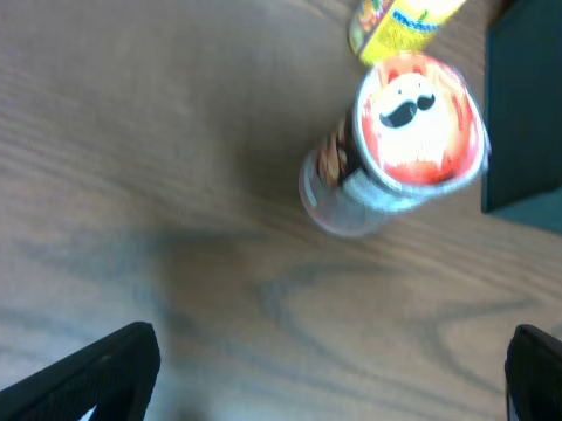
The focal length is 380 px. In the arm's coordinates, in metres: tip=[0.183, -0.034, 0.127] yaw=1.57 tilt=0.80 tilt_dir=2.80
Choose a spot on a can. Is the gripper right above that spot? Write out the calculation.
Can: at (403, 152)
Going straight down, the gripper lands at: (248, 330)
Gap right in the picture ≈ 0.052 m
Gap up in the picture ≈ 0.080 m
Picture right, in the arm's axes = (cos(yaw), sin(yaw)) = (cos(1.57), sin(1.57)) = (0.001, 1.000)
Picture up, in the arm's axes = (-sin(yaw), cos(yaw)) = (-1.000, 0.001)
Move = gap right × picture right + gap up × picture up = 0.052 × (0.001, 1.000) + 0.080 × (-1.000, 0.001) = (-0.080, 0.052) m
New position = tip + move = (0.183, -0.034) + (-0.080, 0.052) = (0.103, 0.018) m
Length of the move = √((-0.080)² + 0.052²) = 0.095 m
Lined up (within 0.02 m)? 0.095 ≥ 0.02, so no
